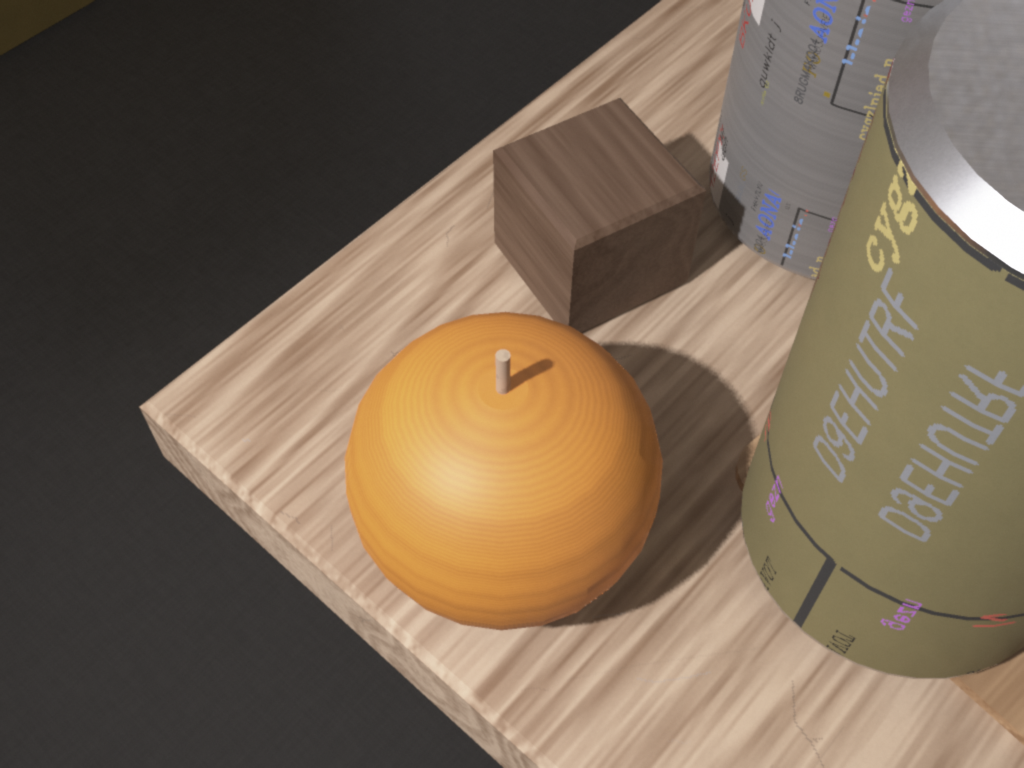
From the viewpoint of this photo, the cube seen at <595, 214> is 10.0 inches away.
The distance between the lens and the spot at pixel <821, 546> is 8.0 inches.
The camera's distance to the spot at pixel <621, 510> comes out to 8.0 inches.
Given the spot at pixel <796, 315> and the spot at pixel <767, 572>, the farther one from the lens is the spot at pixel <796, 315>.
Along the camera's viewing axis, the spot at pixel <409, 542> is 7.9 inches out.
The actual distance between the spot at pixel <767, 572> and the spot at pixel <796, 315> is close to 3.1 inches.
